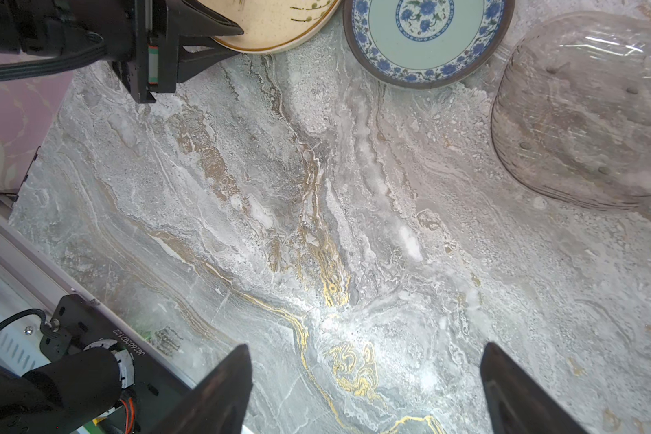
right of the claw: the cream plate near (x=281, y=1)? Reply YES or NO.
NO

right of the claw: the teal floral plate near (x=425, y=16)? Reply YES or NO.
YES

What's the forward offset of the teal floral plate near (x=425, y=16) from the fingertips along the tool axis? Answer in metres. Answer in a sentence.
Along the gripper's pointing direction, the teal floral plate near (x=425, y=16) lies ahead of the fingertips by 0.246 m.

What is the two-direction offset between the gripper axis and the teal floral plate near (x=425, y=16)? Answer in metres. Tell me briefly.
Move 0.062 m right and 0.118 m up.

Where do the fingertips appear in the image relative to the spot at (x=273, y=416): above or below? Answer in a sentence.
The fingertips appear above the spot at (x=273, y=416) in the image.

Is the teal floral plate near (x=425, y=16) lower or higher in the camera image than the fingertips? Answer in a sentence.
In the camera image, the teal floral plate near (x=425, y=16) appears higher than the fingertips.

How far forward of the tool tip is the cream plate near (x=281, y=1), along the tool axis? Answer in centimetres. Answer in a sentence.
Along where the gripper points, the separation between its tips and the cream plate near (x=281, y=1) is 28.5 cm.

